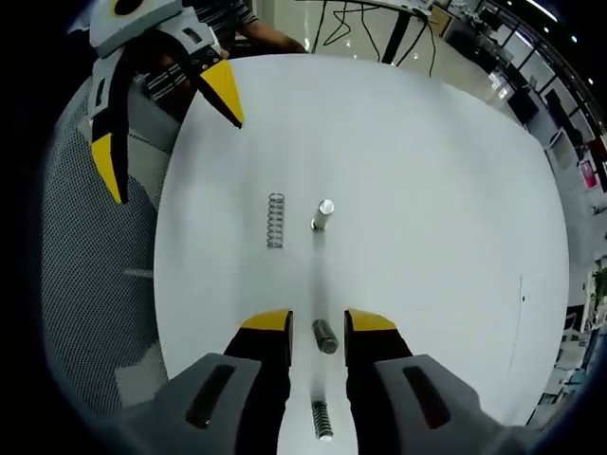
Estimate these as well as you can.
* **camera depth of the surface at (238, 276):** 18.5cm.
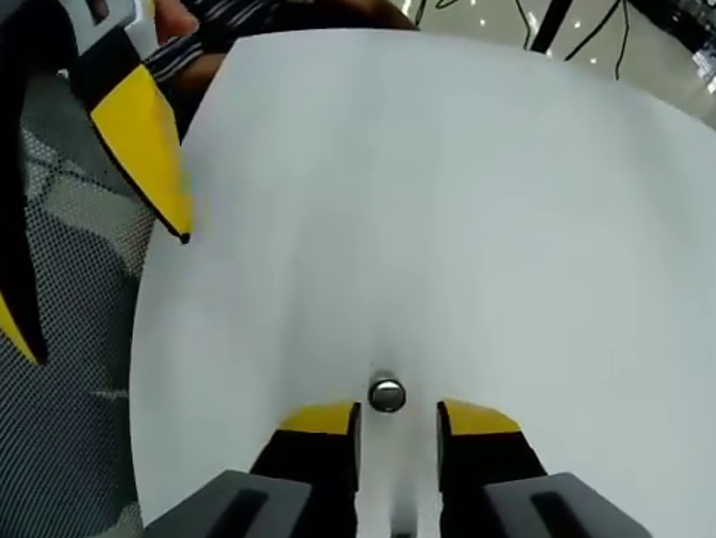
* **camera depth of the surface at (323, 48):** 26.5cm.
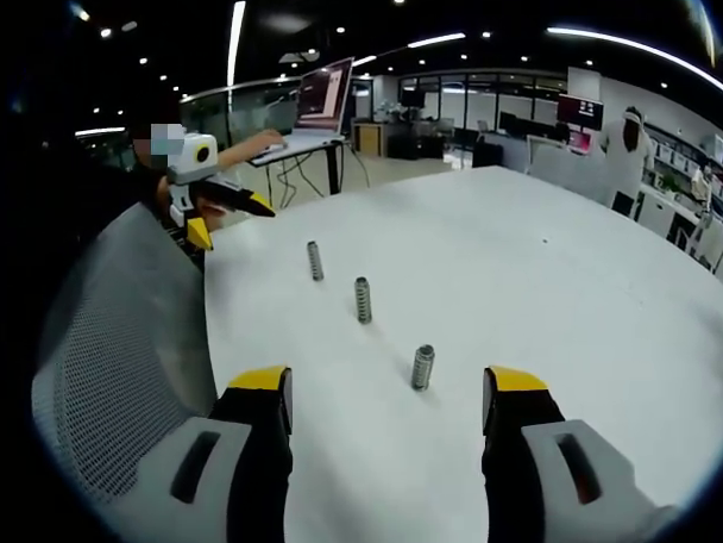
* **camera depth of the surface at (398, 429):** 18.1cm.
